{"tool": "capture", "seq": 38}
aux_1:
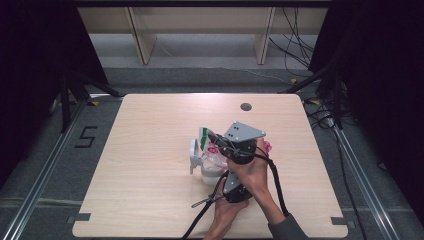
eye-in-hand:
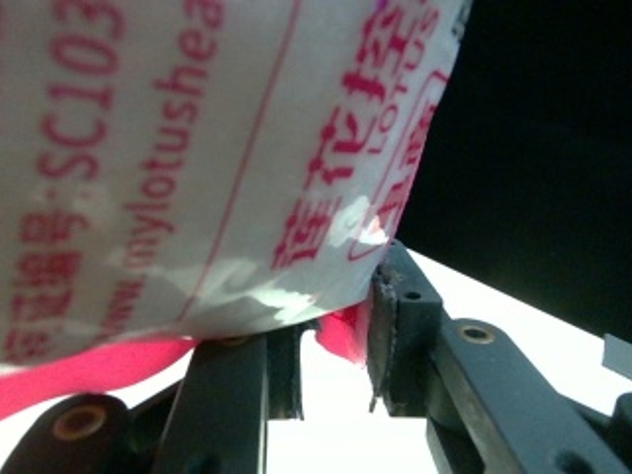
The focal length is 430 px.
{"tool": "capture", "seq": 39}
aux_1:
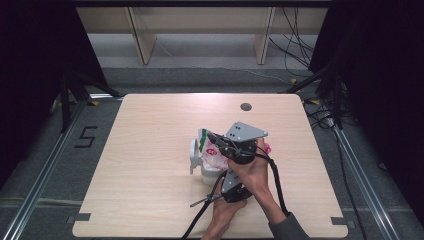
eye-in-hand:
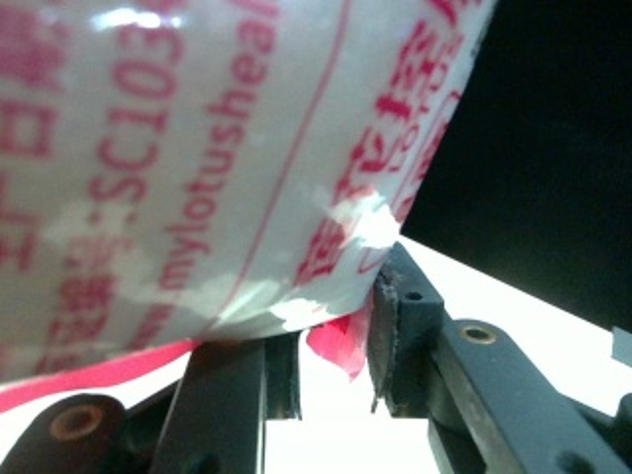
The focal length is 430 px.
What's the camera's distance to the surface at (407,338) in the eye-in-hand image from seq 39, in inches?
Somewhere near 3.1 in.
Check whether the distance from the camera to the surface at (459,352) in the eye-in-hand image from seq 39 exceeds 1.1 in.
Yes.
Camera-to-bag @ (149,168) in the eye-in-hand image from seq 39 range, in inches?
Depth: 1.7 in.
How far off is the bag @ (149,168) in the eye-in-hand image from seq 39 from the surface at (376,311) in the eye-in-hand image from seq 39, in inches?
~2.2 in
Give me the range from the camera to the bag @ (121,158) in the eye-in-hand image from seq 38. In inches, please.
Close to 1.6 in.
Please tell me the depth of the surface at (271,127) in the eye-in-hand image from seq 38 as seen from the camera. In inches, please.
Roughly 1.9 in.
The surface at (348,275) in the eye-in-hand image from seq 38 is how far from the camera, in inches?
Looks like 3.0 in.
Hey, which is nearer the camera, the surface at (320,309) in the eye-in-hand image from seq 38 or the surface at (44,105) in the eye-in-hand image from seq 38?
It's the surface at (44,105) in the eye-in-hand image from seq 38.
